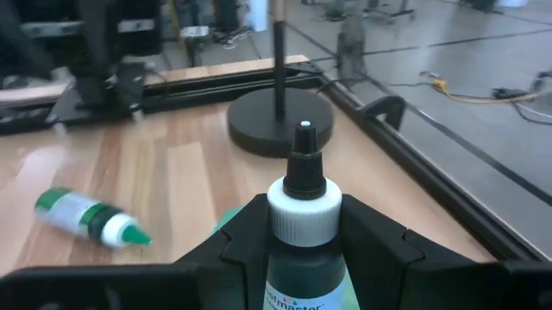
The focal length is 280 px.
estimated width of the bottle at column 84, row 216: 3.0 centimetres.
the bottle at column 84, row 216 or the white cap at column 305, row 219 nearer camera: The white cap.
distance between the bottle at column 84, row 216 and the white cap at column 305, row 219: 23.9 centimetres.
